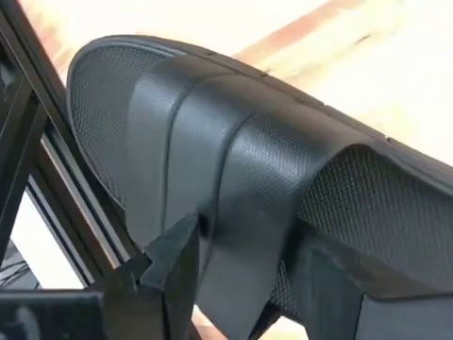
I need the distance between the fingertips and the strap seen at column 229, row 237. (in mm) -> 10mm
